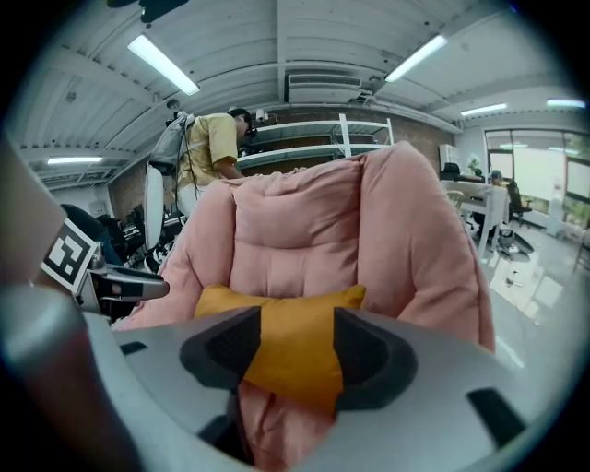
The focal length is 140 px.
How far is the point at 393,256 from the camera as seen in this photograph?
0.175m

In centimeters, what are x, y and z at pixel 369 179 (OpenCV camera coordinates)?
(15.5, -12.4, 26.3)

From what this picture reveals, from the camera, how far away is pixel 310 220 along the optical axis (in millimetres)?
306

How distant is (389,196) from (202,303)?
44.0 centimetres

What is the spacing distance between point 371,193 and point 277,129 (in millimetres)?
2372

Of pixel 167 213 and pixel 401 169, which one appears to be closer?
pixel 401 169

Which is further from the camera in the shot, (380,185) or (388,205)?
(380,185)

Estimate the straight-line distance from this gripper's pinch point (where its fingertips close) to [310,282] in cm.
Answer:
19.9

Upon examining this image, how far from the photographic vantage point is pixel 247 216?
14.22 inches

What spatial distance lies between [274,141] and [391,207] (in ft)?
9.403

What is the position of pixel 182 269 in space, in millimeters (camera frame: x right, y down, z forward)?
(-301, 86, 307)

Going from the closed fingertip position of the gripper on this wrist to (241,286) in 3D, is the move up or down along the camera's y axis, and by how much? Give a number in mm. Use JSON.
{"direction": "down", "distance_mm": 79}

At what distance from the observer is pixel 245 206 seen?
36.1 centimetres

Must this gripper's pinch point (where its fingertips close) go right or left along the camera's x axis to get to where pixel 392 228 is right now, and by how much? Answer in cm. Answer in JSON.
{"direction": "right", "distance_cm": 15.5}

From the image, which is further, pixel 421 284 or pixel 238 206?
pixel 238 206

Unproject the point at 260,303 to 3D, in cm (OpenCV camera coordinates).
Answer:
(-6.6, 12.3, 24.1)

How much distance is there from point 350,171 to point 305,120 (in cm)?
299.4

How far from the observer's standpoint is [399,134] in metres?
2.476

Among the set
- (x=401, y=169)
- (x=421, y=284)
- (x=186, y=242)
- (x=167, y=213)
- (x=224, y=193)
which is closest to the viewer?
(x=421, y=284)

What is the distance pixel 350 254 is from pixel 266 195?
0.822 ft

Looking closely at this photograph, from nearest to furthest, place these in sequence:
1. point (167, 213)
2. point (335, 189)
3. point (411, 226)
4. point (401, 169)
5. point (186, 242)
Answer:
point (411, 226) < point (401, 169) < point (335, 189) < point (186, 242) < point (167, 213)

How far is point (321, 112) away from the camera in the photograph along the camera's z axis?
227.0 cm

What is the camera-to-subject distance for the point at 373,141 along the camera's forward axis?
8.085 ft

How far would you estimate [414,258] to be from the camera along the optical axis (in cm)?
14.8

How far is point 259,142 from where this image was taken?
7.578 feet

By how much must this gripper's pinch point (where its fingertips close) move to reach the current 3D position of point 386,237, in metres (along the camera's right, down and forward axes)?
(0.148, -0.053, 0.088)

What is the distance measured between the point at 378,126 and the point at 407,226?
3.050m
